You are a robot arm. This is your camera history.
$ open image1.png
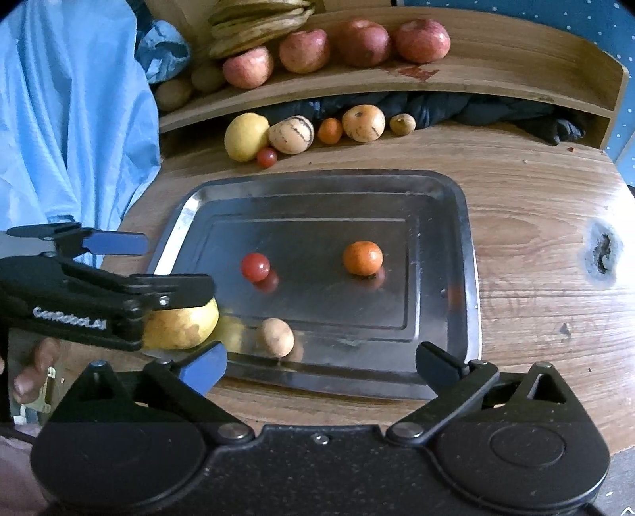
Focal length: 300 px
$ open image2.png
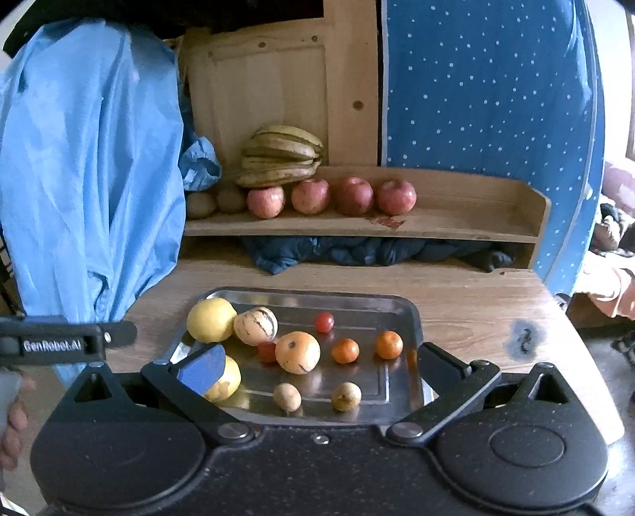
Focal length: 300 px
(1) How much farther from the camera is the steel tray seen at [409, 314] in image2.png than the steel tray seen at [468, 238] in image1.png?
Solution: 0.153 m
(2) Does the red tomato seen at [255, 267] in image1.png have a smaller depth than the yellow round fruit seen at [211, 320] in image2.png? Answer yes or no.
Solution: yes
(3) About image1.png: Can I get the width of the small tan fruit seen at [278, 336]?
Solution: 0.021 m
